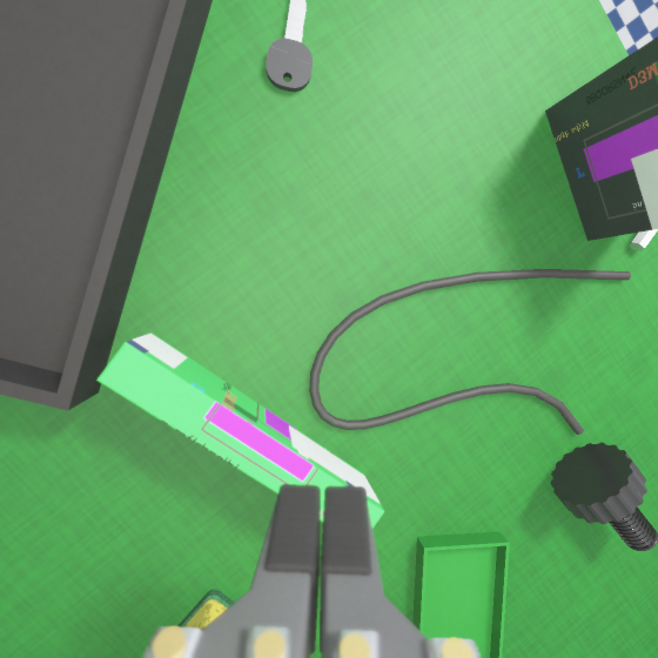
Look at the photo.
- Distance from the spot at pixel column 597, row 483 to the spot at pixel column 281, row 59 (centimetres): 24.0 centimetres
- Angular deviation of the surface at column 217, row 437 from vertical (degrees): 90 degrees
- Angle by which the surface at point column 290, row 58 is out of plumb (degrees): 90 degrees
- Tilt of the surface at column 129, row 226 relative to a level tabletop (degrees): 90 degrees
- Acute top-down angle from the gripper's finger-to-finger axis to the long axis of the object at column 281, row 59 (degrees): 82 degrees
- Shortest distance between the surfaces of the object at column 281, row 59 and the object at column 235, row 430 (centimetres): 12.2 centimetres
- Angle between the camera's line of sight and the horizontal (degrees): 80 degrees
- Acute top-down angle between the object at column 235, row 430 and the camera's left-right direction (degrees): 36 degrees
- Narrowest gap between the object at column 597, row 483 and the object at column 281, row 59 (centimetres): 22.4 centimetres
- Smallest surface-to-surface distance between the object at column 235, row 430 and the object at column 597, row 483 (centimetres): 9.4 centimetres
